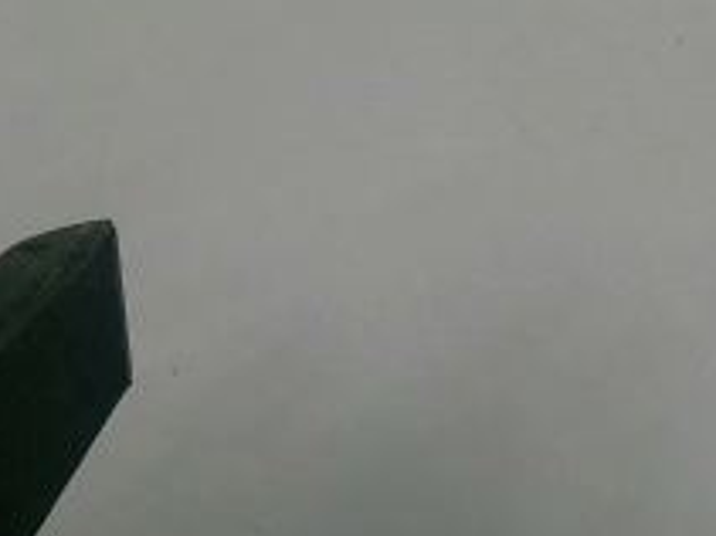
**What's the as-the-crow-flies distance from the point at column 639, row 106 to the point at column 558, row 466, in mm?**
Straight line: 114 mm.

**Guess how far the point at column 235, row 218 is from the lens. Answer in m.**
Estimated at 0.193 m.

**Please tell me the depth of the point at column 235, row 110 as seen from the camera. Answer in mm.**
Around 216 mm.

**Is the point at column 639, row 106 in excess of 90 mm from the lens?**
yes

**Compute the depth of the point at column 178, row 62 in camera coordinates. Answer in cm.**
22.8 cm.

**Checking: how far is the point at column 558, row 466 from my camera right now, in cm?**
15.5 cm or so.

